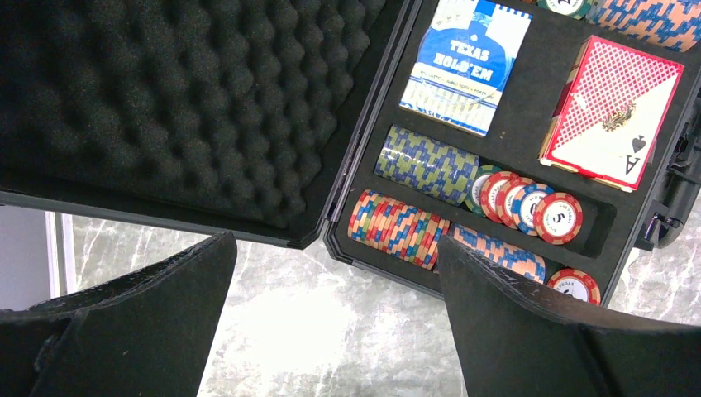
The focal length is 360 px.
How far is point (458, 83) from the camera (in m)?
0.251
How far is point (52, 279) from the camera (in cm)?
36.5
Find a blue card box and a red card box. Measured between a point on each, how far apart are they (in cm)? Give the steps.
Blue card box: at (467, 62), depth ~ 25.0 cm
Red card box: at (612, 108), depth ~ 24.2 cm
Offset in the image plane ~ 10.3 cm
Depth offset = 25.0 - 24.2 = 0.8 cm
Distance = sqrt(offset in the image plane**2 + depth offset**2) = sqrt(10.3**2 + 0.8**2) = 10.3 cm
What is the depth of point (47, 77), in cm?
14.6
